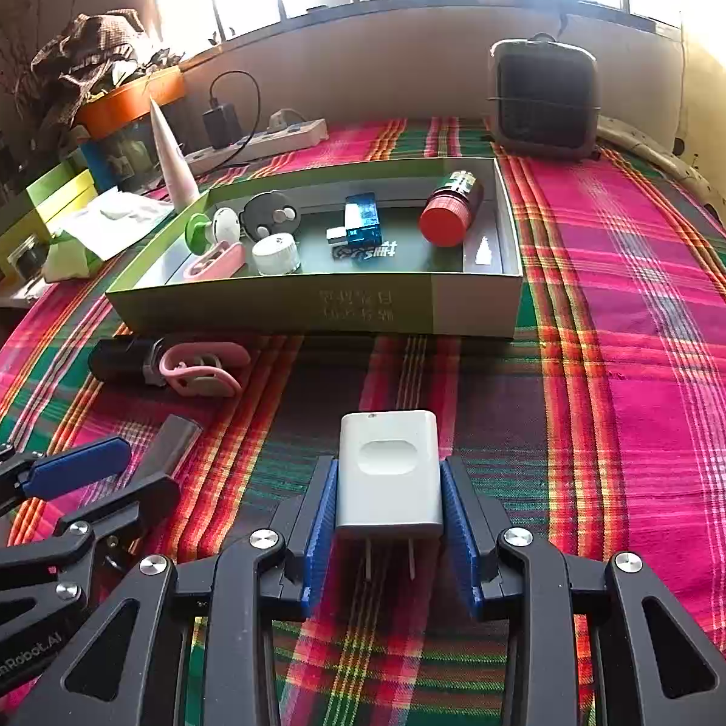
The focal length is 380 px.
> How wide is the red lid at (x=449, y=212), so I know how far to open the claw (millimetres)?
I'd put it at 27 mm.
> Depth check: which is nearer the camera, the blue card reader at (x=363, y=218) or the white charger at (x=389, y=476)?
the white charger
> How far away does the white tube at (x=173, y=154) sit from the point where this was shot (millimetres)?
Somewhere near 293 mm.
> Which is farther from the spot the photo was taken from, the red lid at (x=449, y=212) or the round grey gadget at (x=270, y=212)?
That would be the round grey gadget.
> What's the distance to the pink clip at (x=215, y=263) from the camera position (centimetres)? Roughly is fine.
I'd say 21 cm.
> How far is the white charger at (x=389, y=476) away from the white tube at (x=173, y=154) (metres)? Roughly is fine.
Approximately 0.39 m.
